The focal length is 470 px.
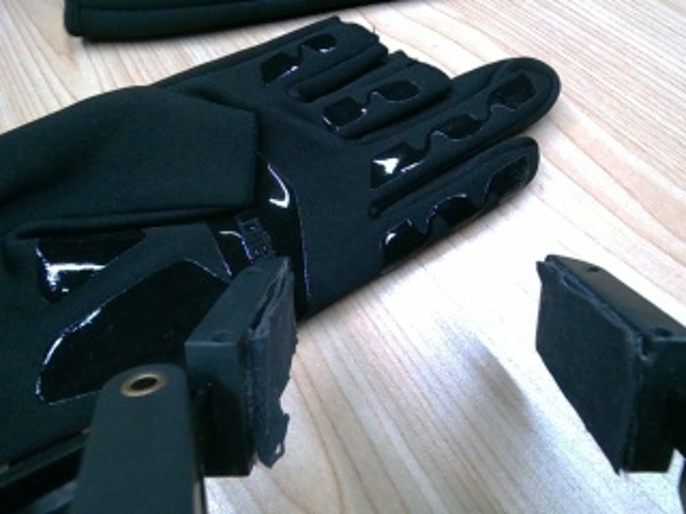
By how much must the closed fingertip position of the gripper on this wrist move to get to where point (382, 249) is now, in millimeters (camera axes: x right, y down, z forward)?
(-6, -9, 18)

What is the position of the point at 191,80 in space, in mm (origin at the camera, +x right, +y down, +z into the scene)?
(-49, -58, 155)

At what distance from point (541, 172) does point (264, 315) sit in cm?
11.1

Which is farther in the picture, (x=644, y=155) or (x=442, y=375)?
(x=644, y=155)

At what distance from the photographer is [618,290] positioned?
76 millimetres

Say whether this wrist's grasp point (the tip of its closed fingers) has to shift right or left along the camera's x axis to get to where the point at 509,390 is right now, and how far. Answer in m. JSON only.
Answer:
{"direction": "right", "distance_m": 0.025}

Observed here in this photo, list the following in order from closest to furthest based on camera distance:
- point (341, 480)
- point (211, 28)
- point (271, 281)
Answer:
point (271, 281), point (341, 480), point (211, 28)

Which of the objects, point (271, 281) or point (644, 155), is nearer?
point (271, 281)

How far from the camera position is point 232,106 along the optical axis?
0.483ft

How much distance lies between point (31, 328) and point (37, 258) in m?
0.02

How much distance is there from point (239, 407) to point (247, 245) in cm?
6.8

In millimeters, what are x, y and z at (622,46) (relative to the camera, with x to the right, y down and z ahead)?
(111, -84, 176)

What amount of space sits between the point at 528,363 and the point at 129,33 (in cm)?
19.0

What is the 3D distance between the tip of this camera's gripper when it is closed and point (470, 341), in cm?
2.5

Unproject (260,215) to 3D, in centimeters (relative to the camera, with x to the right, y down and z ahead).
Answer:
(-2.3, -1.2, 13.3)

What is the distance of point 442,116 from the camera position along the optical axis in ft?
0.47

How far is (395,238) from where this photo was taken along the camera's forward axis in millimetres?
130

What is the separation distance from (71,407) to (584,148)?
16.2 cm

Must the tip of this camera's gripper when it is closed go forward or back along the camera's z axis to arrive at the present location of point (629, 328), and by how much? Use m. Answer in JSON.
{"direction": "back", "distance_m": 0.046}

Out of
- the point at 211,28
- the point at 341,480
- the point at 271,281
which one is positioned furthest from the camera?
the point at 211,28

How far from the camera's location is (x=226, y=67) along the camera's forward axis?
16.0cm

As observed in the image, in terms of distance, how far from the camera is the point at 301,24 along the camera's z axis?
192 millimetres

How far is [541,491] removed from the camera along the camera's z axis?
102mm

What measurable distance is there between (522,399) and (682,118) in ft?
0.40

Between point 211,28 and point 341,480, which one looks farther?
point 211,28

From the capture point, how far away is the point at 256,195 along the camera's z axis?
13.5 cm

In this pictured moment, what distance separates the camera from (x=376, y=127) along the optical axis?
0.468 ft
